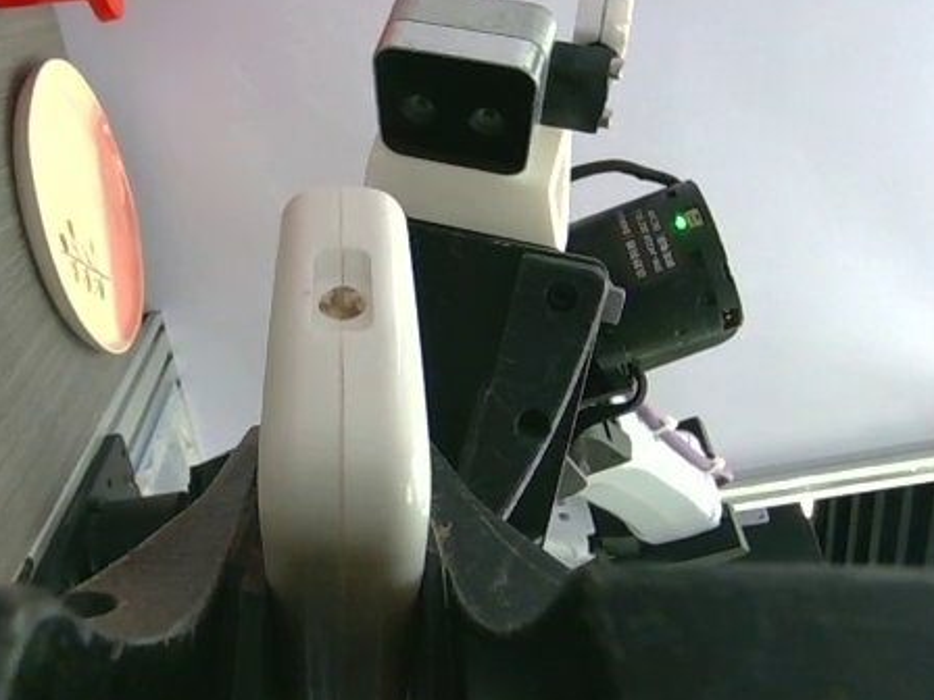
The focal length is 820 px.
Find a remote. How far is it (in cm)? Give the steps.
Pixel: (342, 407)
Endpoints: (259, 514), (428, 514)
Apparent size = 428 - 259 = 169 px
Real size ≈ 1.7 cm
Distance from the camera = focal length · real size / apparent size = 820 · 1.7 / 169 = 8.2 cm
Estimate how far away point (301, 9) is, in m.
0.669
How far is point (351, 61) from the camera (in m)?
0.687
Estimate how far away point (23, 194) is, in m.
0.494
